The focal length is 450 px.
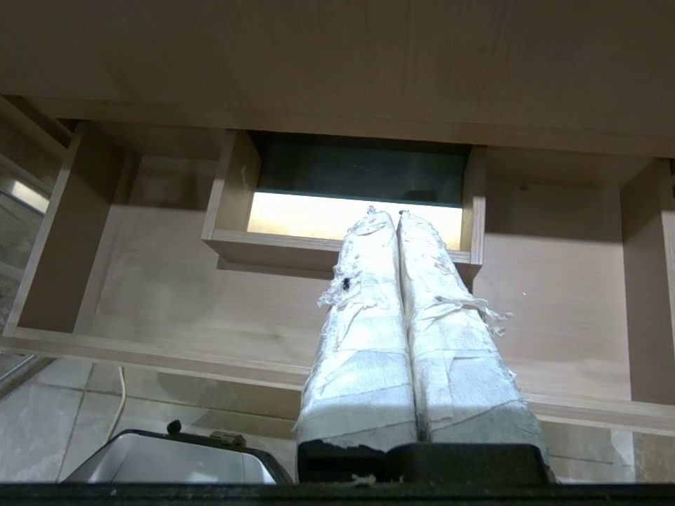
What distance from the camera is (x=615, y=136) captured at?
546 mm

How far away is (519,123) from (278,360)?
478 millimetres

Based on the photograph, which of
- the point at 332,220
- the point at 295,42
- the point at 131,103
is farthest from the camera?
the point at 332,220

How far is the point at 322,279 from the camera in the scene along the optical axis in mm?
742

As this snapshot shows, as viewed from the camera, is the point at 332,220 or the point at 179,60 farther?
the point at 332,220

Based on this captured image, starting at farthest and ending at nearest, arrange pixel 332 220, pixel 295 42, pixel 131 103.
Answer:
1. pixel 332 220
2. pixel 131 103
3. pixel 295 42

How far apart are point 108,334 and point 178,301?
0.413 feet

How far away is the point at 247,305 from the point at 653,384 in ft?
1.95

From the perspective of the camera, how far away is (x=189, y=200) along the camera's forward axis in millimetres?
813

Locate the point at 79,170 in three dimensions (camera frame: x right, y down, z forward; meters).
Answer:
(-0.413, -0.133, 0.741)

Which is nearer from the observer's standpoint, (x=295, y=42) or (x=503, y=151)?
(x=295, y=42)

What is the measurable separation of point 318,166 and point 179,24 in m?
0.41

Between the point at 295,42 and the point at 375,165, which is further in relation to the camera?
the point at 375,165

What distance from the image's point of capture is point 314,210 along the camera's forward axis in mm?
817

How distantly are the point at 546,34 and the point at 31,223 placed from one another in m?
0.86

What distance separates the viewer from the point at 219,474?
2.223 ft

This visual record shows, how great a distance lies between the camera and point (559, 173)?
71.7 centimetres

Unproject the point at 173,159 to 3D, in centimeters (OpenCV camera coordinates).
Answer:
(-30.0, -17.2, 84.2)

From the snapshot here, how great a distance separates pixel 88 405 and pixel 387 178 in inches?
30.29

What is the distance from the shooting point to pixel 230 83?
54.9cm

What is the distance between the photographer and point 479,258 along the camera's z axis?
1.993ft

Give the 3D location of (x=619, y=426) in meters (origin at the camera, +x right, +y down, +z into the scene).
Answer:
(0.295, 0.181, 0.456)

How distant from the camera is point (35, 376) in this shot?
987mm
